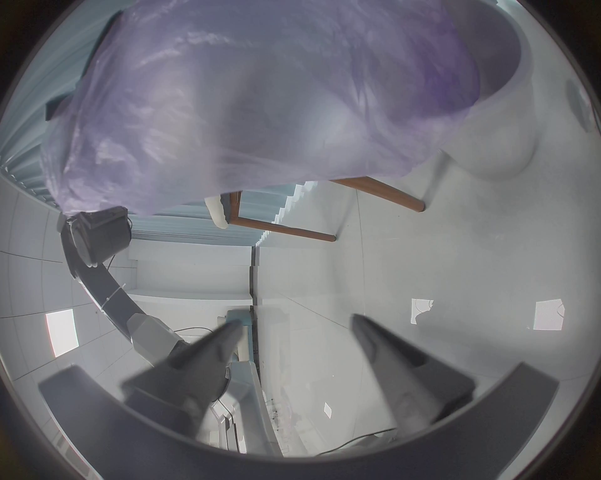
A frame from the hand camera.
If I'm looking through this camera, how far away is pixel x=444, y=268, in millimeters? Approximately 272 millimeters
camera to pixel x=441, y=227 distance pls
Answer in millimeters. Approximately 286 millimeters
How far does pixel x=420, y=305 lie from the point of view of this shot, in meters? Approximately 0.315 meters
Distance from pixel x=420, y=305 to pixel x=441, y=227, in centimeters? Approximately 18.6 centimeters
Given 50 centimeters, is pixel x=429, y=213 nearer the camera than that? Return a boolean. True
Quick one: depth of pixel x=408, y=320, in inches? Approximately 13.2 inches
